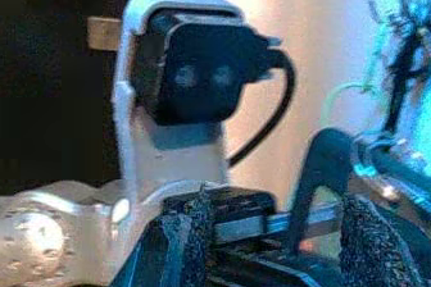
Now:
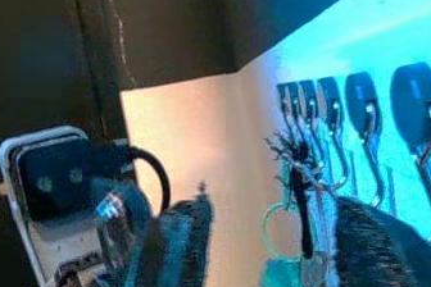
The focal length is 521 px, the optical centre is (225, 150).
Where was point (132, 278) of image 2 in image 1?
on the gripper
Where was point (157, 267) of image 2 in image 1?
on the gripper
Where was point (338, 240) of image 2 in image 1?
on the gripper
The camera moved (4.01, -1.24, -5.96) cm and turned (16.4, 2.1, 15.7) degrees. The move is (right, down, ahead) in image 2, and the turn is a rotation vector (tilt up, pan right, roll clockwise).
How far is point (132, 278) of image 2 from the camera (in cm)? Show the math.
Same point in image 1: it moves with the camera, so can't triangulate
Depth by eye ≈ 8.1 cm
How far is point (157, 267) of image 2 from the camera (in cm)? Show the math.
Same point in image 1: it moves with the camera, so can't triangulate
Depth by eye ≈ 8.2 cm
